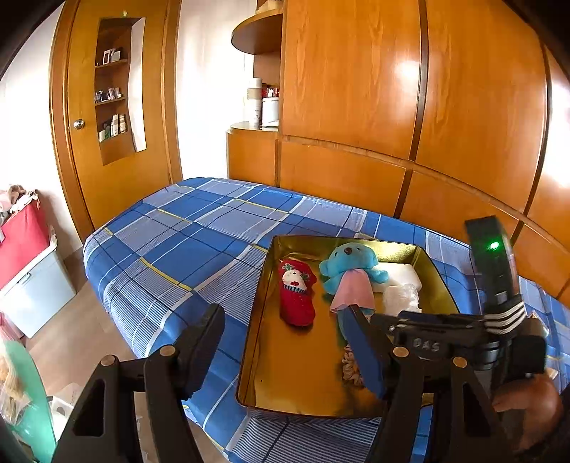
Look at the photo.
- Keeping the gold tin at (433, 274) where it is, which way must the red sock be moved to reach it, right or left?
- right
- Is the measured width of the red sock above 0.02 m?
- yes
